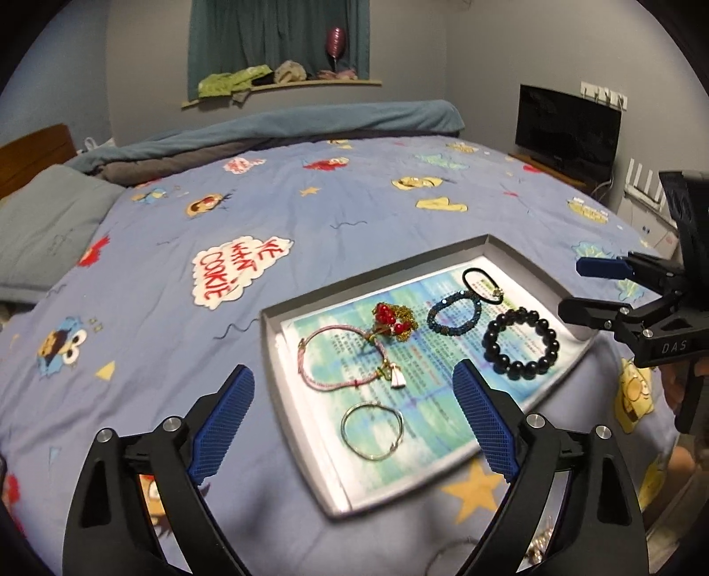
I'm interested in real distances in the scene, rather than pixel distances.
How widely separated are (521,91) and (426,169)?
53.26 inches

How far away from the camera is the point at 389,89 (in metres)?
1.867

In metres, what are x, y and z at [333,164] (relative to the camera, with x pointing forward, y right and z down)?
(0.712, -0.058, -0.364)

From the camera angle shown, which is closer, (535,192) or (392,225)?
(392,225)

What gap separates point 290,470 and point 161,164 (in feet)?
3.626

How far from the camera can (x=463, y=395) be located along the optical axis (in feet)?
0.339

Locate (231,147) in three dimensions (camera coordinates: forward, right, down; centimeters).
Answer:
(86.2, -47.2, -55.5)

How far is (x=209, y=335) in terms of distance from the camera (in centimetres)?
25.6

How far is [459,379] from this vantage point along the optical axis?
10.9 centimetres

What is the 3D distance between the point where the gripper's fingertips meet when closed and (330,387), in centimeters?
9.8

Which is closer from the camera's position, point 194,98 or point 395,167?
point 395,167

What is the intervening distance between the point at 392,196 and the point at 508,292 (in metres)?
0.307

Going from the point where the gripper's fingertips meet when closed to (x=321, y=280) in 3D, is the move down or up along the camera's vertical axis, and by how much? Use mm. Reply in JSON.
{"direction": "up", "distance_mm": 50}

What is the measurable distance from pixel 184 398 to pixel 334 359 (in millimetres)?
147

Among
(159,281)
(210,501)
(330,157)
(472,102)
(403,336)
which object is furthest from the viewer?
(472,102)

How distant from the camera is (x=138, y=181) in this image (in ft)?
2.454

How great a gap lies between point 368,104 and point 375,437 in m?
1.292

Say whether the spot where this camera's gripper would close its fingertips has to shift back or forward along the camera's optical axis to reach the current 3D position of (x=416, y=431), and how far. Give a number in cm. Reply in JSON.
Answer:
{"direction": "forward", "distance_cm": 5.2}

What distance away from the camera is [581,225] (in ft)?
1.407

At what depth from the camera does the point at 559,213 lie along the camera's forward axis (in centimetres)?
46.7

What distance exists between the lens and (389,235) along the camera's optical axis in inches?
15.43

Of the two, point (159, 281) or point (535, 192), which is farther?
point (535, 192)

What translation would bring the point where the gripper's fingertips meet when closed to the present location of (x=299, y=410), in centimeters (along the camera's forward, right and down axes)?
(7.0, -4.4, 5.9)

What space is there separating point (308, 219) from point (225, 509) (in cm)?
41.9

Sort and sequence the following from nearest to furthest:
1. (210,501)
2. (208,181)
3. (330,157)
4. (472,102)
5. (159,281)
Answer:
(210,501), (159,281), (208,181), (330,157), (472,102)

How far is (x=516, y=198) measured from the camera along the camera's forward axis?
1.694 ft

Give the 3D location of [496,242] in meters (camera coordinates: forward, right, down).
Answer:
(0.311, 0.181, -0.064)
